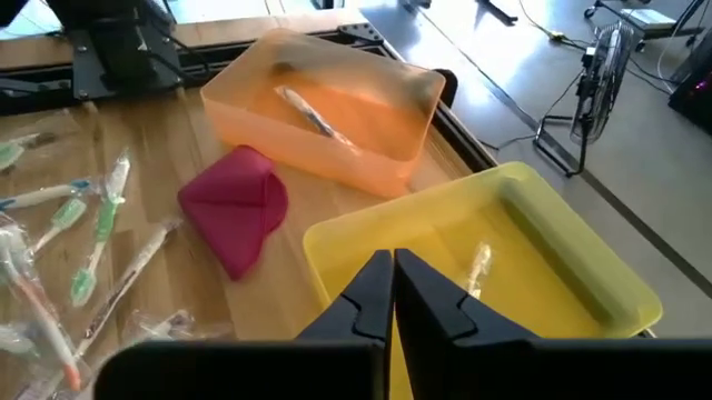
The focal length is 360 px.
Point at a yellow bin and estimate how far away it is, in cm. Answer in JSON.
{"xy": [501, 245], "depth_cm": 38.5}
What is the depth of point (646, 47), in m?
2.847
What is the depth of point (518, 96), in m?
2.205
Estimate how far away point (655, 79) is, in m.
2.556
